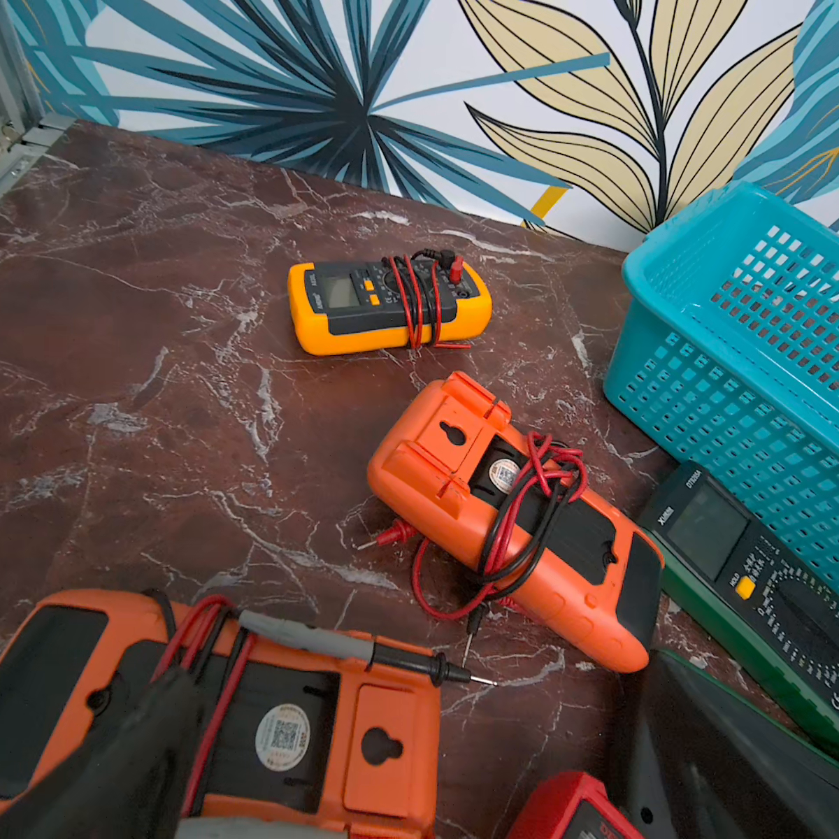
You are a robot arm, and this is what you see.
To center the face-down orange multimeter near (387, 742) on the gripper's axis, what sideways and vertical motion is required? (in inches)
left: 0.6 in / down: 4.2 in
